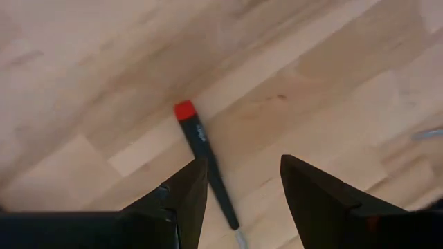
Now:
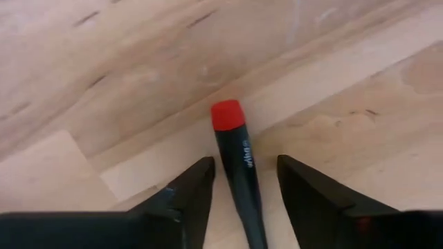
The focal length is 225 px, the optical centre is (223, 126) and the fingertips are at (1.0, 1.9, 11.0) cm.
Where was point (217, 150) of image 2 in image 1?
[184, 134]
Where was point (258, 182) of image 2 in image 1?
[213, 153]
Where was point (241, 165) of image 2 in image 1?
[198, 141]
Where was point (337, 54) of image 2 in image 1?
[251, 61]
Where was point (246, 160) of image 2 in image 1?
[199, 136]
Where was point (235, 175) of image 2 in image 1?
[195, 148]
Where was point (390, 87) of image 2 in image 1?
[290, 78]
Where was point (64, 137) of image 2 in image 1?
[80, 140]
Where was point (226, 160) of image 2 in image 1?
[188, 138]
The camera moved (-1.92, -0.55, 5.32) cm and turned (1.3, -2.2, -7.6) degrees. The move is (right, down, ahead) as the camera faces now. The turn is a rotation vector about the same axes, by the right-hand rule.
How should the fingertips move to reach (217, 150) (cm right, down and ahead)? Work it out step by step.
Match in image 1: (184, 134)
Lens distortion: small
Without the rotation = (184, 134) rotated by (-1.3, 2.2, 7.6) degrees = (192, 134)
Disparity in x = 192 − 217 = -25 px
Pixels from centre = 192 − 223 = -31 px
Depth = (focal length × move right − pixels from centre × move ahead) ÷ disparity = (225 × (-1.92) − (-31) × 5.32) ÷ (-25) = (-432 − (-164.92)) ÷ (-25) = -267.08 ÷ (-25) = 10.7 cm
Right of the camera = (x − centre x) × depth ÷ focal length = (217 − 223) × 10.7 ÷ 225 = -0.3 cm
Down from the camera = (y − centre y) × depth ÷ focal length = (150 − 126) × 10.7 ÷ 225 = 1.1 cm
From the fingertips = (right, down, depth) − fingertips = (-0.3, 1.1, 10.7) − (1.0, 1.9, 11.0) = (-1.3, -0.8, -0.3) cm
If I closed now, would that point be between the fingertips? yes
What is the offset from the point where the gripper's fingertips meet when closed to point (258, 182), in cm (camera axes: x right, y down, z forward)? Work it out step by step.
Match in image 1: (213, 153)
Lens distortion: small
Without the rotation = (213, 153) rotated by (-1.3, 2.2, 7.6) degrees = (218, 157)
Disparity in x = 218 − 258 = -40 px
Pixels from centre = 218 − 223 = -5 px
Depth = (focal length × move right − pixels from centre × move ahead) ÷ disparity = (225 × (-1.92) − (-5) × 5.32) ÷ (-40) = (-432 − (-26.6)) ÷ (-40) = -405.4 ÷ (-40) = 10.1 cm
Right of the camera = (x − centre x) × depth ÷ focal length = (258 − 223) × 10.1 ÷ 225 = 1.6 cm
Down from the camera = (y − centre y) × depth ÷ focal length = (182 − 126) × 10.1 ÷ 225 = 2.5 cm
From the fingertips = (right, down, depth) − fingertips = (1.6, 2.5, 10.1) − (1.0, 1.9, 11.0) = (0.6, 0.6, -0.9) cm
If I closed now, would that point be between the fingertips? yes
